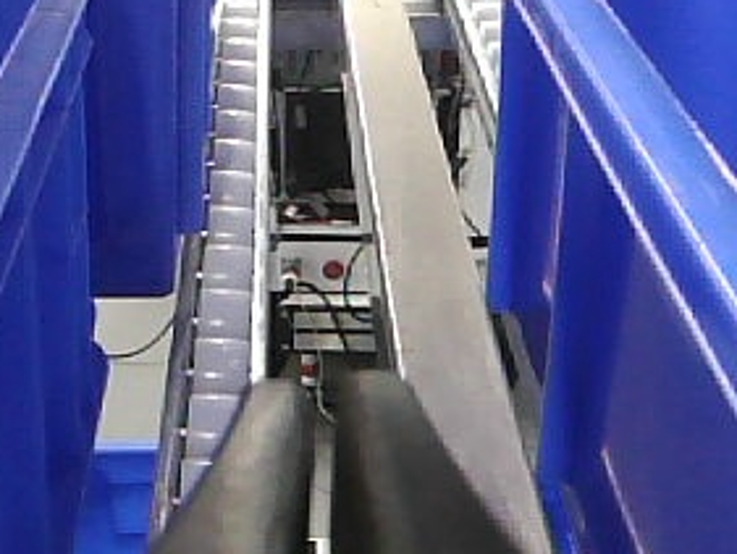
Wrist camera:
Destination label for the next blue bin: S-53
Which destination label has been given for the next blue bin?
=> The next blue bin should go to S-53.
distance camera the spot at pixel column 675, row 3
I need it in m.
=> 0.466
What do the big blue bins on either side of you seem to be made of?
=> Hard plastic
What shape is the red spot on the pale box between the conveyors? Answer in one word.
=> Round
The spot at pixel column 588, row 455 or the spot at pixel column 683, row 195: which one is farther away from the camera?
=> spot at pixel column 588, row 455
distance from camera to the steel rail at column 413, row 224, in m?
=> 0.549
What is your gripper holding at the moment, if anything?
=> Nothing appears to be held between the two dark fingers.
